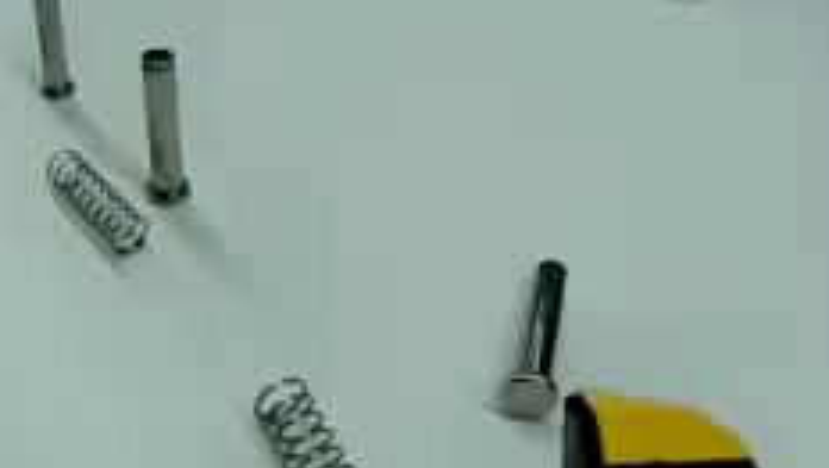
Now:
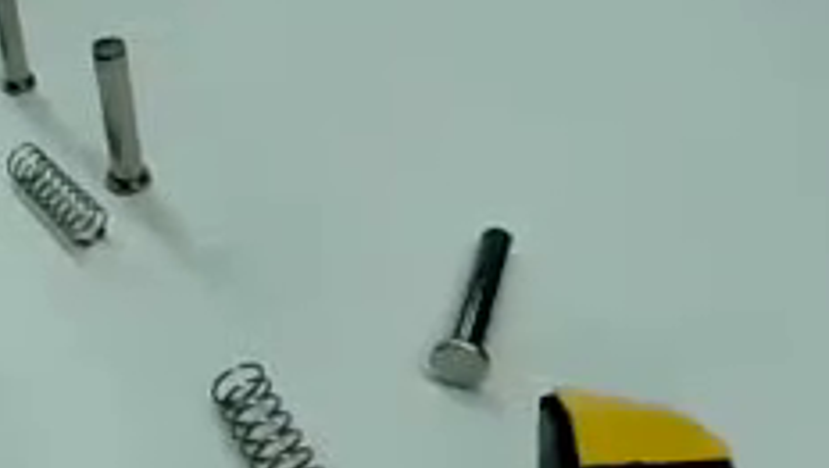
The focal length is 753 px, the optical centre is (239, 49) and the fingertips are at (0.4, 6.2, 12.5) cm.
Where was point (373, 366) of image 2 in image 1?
[425, 387]
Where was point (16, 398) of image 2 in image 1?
[39, 403]
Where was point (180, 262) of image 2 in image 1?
[215, 274]
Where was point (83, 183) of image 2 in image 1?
[124, 192]
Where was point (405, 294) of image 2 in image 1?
[448, 316]
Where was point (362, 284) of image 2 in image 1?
[405, 304]
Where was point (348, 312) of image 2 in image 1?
[390, 331]
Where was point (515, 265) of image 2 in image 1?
[567, 296]
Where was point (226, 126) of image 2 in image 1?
[267, 142]
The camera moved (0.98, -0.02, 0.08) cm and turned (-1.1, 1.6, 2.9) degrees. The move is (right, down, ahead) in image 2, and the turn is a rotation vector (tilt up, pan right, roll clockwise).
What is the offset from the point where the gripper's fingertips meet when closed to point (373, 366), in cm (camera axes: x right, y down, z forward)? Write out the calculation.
Same point in image 1: (425, 387)
Lens distortion: too large to triangulate
Depth by eye: about 19.4 cm
Right of the camera: about 3.7 cm
Down from the camera: about 8.8 cm
Offset = (right, down, depth) - fingertips = (3.7, 8.8, 19.4) - (0.4, 6.2, 12.5) = (3.3, 2.6, 6.9) cm
Between the fingers? no
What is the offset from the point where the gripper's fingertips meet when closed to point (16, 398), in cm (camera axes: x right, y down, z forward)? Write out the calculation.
Same point in image 1: (39, 403)
Lens distortion: too large to triangulate
Depth by eye: about 18.7 cm
Right of the camera: about -6.2 cm
Down from the camera: about 9.7 cm
Offset = (right, down, depth) - fingertips = (-6.2, 9.7, 18.7) - (0.4, 6.2, 12.5) = (-6.6, 3.5, 6.2) cm
Between the fingers? no
